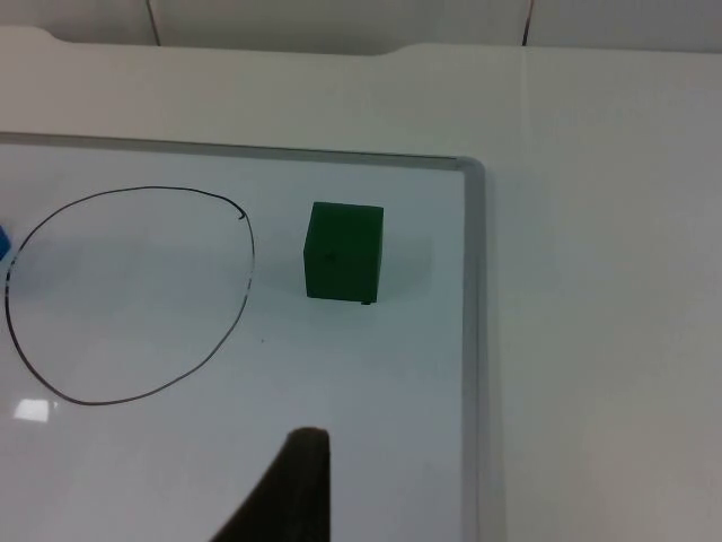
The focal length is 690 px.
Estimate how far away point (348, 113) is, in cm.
64.5
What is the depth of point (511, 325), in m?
0.47
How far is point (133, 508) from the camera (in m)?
0.39
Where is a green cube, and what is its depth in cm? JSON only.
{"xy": [344, 237], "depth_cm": 45.6}
